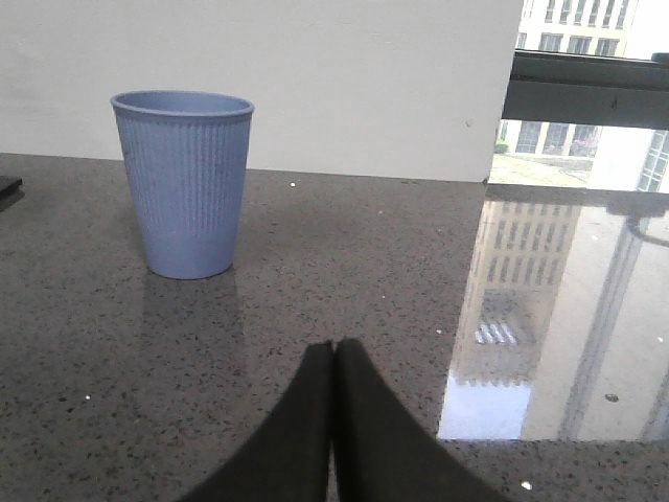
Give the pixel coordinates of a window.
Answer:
[585,95]

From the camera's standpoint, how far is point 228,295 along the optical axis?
316 mm

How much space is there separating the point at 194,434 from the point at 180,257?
134 mm

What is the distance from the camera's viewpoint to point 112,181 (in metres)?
0.49

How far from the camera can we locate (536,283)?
0.37 m

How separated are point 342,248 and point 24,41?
1.279 feet

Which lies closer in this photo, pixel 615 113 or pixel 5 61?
pixel 5 61

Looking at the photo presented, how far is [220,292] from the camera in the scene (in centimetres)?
31.9

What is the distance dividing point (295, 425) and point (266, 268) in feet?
0.92

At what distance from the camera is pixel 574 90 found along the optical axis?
725 mm

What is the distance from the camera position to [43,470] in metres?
0.19

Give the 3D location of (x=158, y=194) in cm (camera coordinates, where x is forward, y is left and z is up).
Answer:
(29.9, 10.5, 2.7)

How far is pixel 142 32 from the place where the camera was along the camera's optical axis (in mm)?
519

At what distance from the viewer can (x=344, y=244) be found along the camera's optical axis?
407 mm

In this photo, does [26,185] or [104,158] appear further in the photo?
[104,158]

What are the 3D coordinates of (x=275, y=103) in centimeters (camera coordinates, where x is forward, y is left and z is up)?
(55.7, 6.9, 14.9)

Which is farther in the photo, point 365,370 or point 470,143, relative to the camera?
point 470,143

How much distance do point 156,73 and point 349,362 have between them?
0.52 metres
